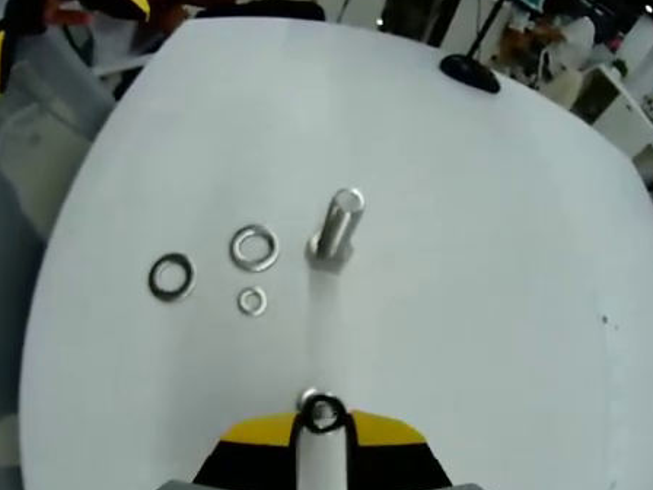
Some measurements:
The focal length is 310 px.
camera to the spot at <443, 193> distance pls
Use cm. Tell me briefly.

From the viewpoint of this photo, the spot at <443, 193> is 27 cm away.

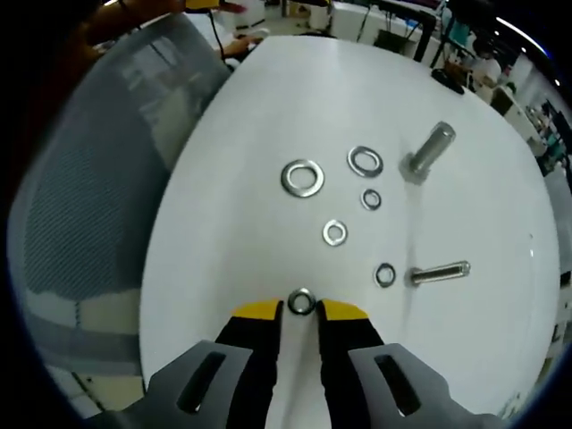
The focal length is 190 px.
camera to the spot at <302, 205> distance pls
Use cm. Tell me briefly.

From the viewpoint of this photo, the spot at <302, 205> is 15 cm away.

